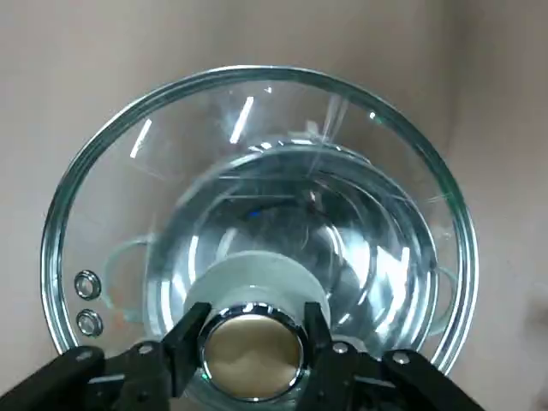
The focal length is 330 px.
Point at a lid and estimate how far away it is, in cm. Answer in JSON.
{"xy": [286, 162], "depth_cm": 22.4}
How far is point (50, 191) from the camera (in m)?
0.347
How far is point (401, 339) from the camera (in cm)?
20.2
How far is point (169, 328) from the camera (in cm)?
22.2
